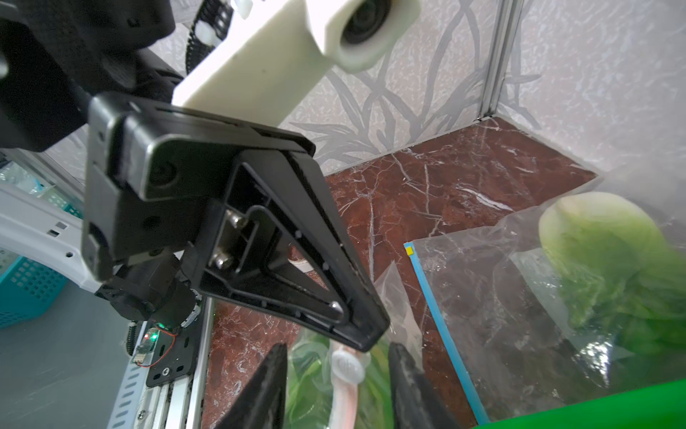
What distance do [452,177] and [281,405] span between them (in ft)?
1.66

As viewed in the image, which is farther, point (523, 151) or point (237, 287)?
point (523, 151)

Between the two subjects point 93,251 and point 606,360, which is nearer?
point 93,251

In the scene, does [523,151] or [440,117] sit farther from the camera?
[440,117]

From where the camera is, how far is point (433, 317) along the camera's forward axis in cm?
33.1

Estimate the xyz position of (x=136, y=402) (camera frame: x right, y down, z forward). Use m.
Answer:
(-0.281, 0.245, 0.341)

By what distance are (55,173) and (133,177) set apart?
0.71 meters

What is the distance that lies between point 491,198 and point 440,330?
0.844 feet

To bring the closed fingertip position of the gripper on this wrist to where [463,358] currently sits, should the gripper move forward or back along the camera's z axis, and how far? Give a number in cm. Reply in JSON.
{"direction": "forward", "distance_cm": 19.6}

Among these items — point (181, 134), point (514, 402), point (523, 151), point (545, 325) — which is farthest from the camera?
point (523, 151)

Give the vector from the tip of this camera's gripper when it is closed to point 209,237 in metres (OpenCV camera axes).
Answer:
(-0.050, -0.043, 0.001)

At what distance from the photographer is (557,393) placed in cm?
25.3

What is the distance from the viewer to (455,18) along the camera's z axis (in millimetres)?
514

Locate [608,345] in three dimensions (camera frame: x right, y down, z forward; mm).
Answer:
(306, 134, 269)

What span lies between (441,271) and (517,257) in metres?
0.11

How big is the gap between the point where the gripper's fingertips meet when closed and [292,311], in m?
0.02

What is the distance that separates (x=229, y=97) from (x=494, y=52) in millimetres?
696

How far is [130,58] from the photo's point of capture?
11.6 cm

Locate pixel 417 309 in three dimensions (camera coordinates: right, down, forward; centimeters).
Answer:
(11.7, 12.4, 34.3)

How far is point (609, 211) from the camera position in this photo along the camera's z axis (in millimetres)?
280

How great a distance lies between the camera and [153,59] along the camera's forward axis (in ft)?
0.43

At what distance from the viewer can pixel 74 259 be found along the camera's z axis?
278mm

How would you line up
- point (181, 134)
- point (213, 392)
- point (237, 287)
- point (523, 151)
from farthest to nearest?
point (523, 151), point (213, 392), point (237, 287), point (181, 134)

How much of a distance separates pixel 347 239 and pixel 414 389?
0.170 feet

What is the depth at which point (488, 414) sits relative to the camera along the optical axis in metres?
0.25

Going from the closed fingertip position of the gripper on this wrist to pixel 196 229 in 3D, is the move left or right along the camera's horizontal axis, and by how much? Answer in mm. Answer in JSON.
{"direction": "left", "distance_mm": 57}

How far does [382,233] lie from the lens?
44.3cm
